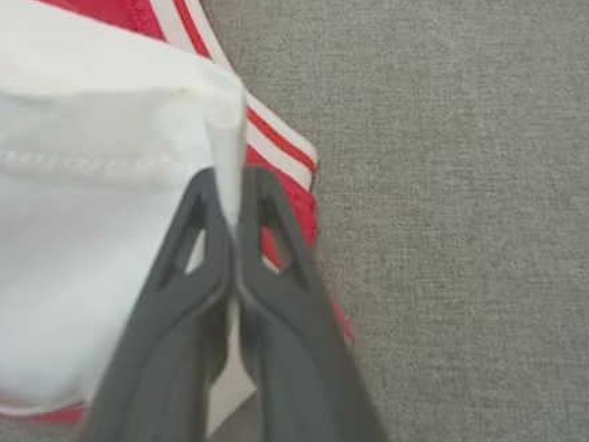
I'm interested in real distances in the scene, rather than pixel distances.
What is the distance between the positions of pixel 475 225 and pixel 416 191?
17mm

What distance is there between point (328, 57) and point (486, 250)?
0.080 meters

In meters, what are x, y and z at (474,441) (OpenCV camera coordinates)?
(0.037, 0.045, 0.143)

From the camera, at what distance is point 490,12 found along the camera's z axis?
0.715 ft

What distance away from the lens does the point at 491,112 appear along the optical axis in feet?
0.634

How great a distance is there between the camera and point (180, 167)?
0.114m

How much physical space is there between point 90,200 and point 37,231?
0.011 m

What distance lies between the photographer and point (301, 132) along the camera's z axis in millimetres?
192

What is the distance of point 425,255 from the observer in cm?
16.8

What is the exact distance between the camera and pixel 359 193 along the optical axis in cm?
17.9

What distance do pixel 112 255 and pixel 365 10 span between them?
0.460ft

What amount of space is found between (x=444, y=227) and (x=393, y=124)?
37mm

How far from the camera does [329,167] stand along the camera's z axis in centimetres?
18.4

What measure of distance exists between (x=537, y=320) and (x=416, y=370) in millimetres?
31

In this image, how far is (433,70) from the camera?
20.4 centimetres

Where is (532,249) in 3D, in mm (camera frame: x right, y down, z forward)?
(58, 7, 168)

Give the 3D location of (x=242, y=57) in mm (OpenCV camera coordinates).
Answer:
(-17, -52, 211)

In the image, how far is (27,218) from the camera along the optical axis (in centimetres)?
11.5
